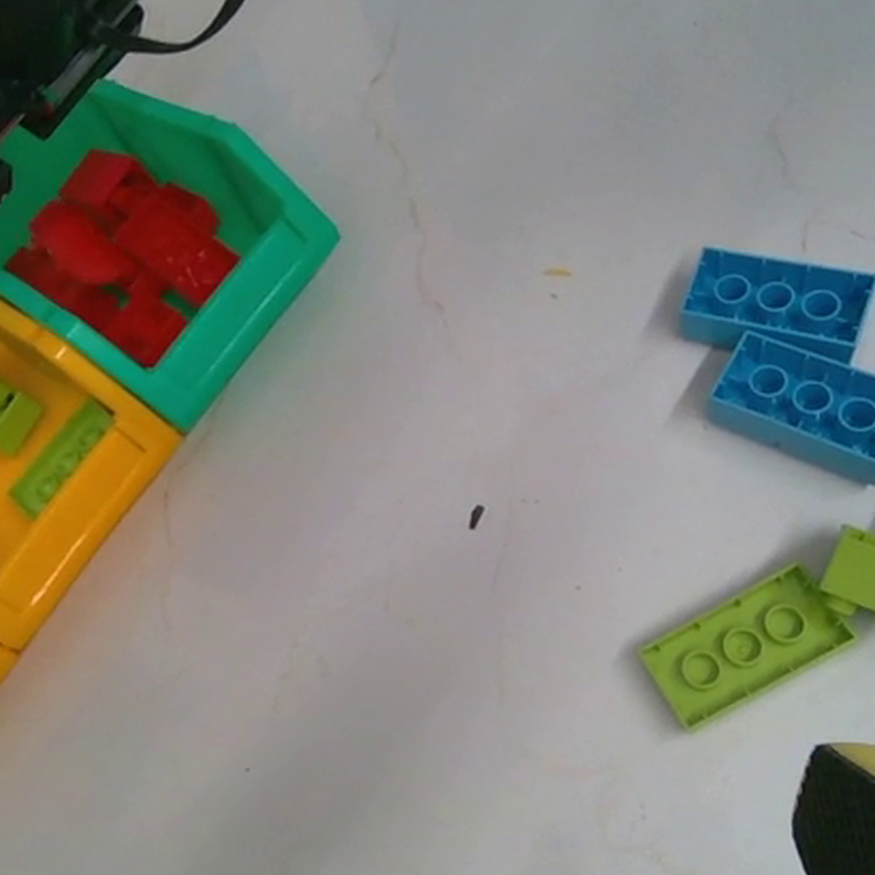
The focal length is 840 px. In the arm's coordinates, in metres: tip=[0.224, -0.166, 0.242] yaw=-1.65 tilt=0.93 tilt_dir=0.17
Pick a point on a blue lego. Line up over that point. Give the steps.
Blue lego: at (833, 415)
Where the gripper would land: (592, 843)
Gap right in the image ≈ 0.104 m
Gap up in the image ≈ 0.140 m
Image right, in the arm's axes = (cos(yaw), sin(yaw)) = (cos(-1.65), sin(-1.65)) = (-0.079, -0.997)
Image up, in the arm's axes = (-sin(yaw), cos(yaw)) = (0.997, -0.079)
Move = gap right * image right + gap up * image up = 0.104 * (-0.079, -0.997) + 0.140 * (0.997, -0.079) = (0.131, -0.115) m
Goal = tip + move = (0.224, -0.166) + (0.131, -0.115) = (0.355, -0.281) m
Length of the move = sqrt(0.131^2 + (-0.115)^2) = 0.174 m
Lined up before the move (within 0.02 m)? 0.174 >= 0.02, so no
